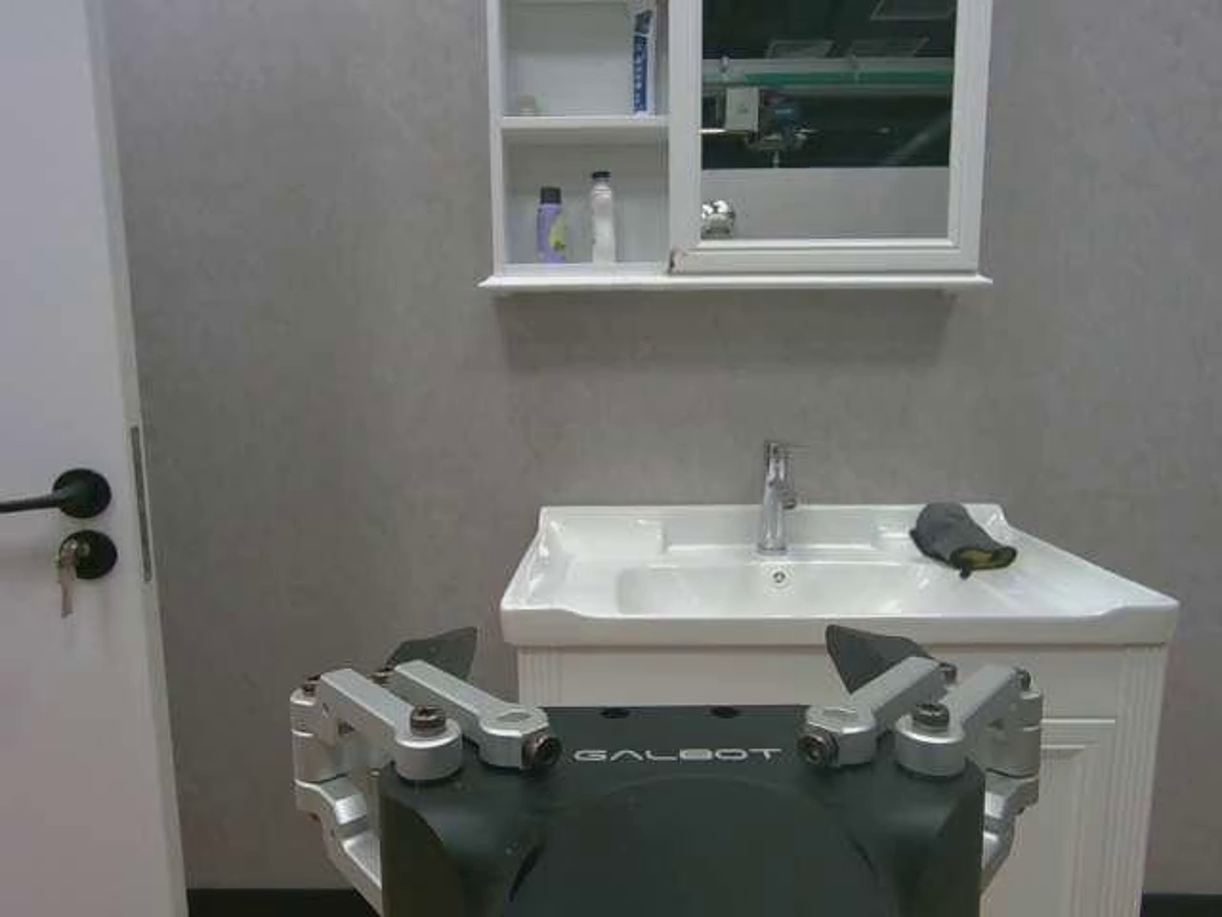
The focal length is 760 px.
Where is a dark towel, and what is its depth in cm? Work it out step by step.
Position in the image: (959, 537)
Endpoints: (920, 511), (989, 569)
Span in the image = sqrt((989 - 920)^2 + (569 - 511)^2) = 90 px
True span: about 13.8 cm
Depth = focal length * true span / span in the image = 760 * 13.8 / 90 = 116.5 cm
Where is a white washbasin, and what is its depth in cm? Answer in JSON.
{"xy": [841, 598], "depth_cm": 113.1}
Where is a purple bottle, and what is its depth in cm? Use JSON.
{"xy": [550, 228], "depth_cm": 113.9}
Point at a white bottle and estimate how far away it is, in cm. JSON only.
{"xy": [602, 214], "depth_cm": 114.8}
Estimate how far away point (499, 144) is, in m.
1.109
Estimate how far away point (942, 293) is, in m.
1.210
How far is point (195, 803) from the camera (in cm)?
133.7
